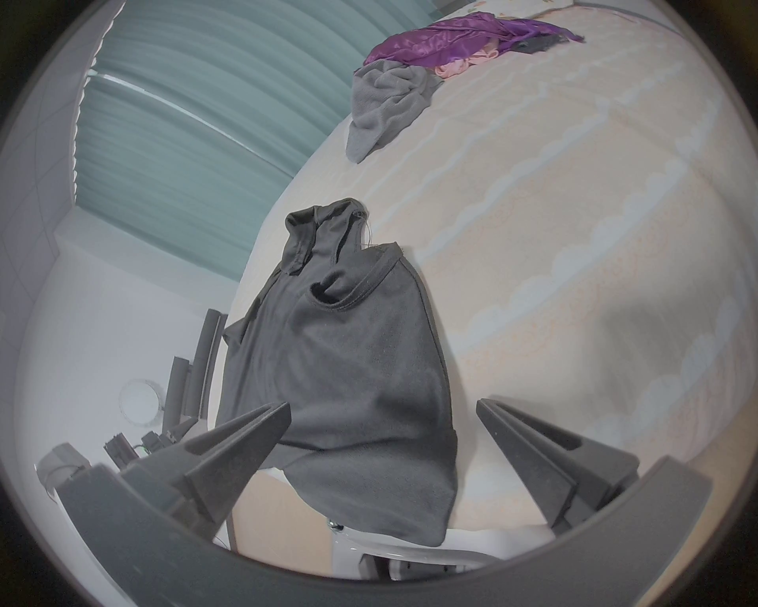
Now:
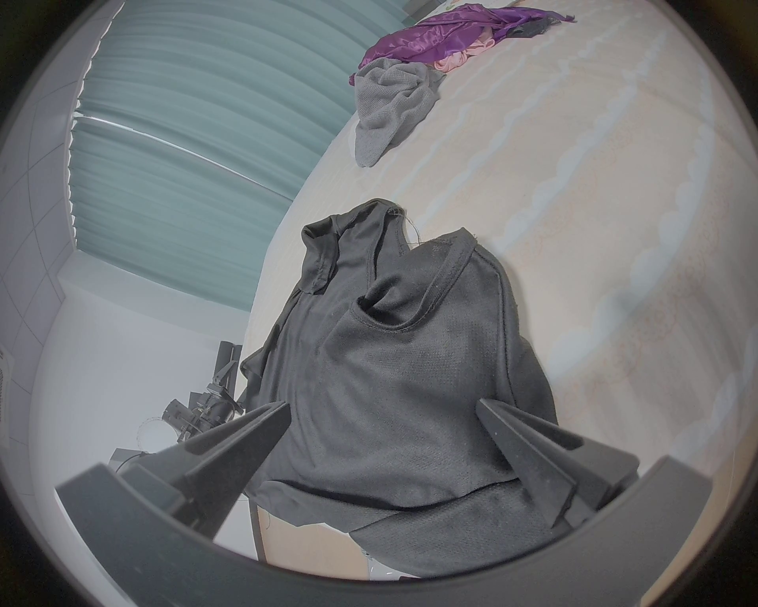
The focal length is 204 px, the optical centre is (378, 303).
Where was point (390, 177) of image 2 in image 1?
[367, 178]
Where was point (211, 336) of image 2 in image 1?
[199, 303]
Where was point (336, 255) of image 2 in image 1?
[312, 242]
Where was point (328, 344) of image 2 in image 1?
[290, 319]
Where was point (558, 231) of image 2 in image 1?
[465, 250]
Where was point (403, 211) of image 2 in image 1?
[366, 214]
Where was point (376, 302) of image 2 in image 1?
[326, 289]
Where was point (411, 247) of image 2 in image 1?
[363, 247]
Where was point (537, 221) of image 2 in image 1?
[453, 239]
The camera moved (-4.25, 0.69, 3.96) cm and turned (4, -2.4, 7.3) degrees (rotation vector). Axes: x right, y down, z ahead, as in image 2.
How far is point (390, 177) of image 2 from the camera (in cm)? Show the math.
Match in image 1: (367, 178)
Lens distortion: too large to triangulate
Estimated depth ~ 25.0 cm
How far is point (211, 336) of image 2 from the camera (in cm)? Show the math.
Match in image 1: (199, 303)
Lens distortion: too large to triangulate
Estimated depth ~ 191.1 cm
